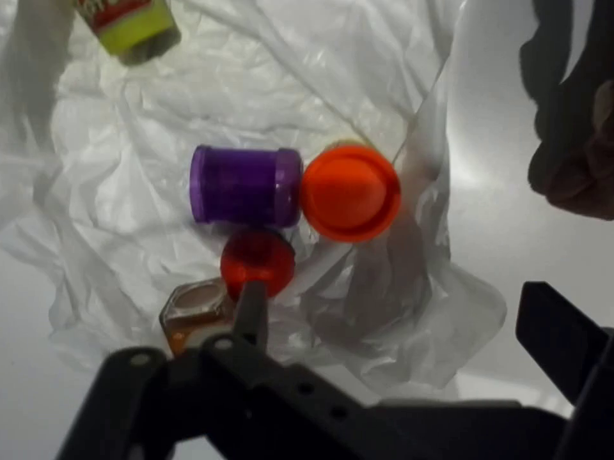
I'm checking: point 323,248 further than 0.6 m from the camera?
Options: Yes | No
No

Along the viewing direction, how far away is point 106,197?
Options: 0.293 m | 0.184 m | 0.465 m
0.293 m

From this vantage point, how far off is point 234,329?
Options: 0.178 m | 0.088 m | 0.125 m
0.125 m

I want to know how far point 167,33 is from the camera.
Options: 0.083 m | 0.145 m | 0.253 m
0.253 m

